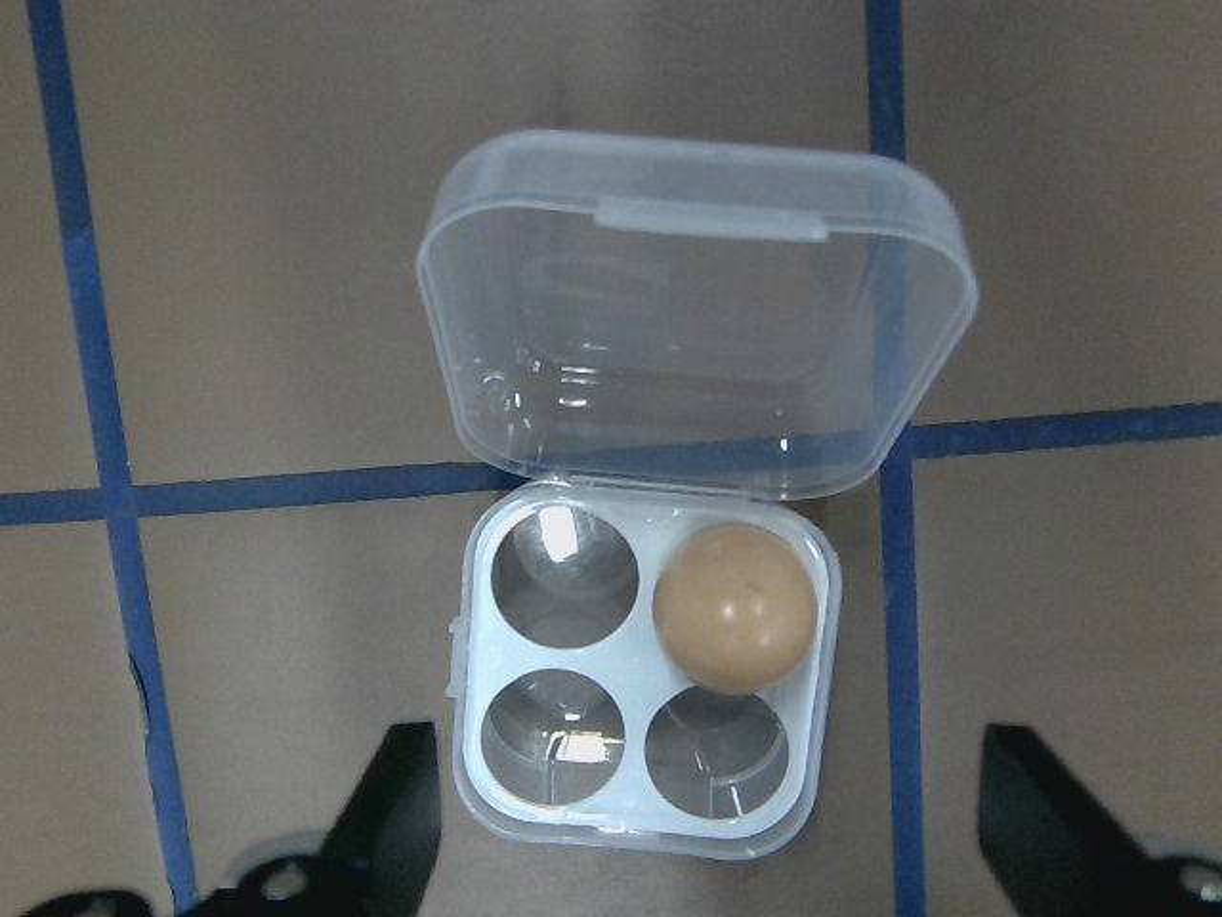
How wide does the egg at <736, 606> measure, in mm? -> 42 mm
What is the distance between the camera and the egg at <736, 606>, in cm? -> 21.7 cm
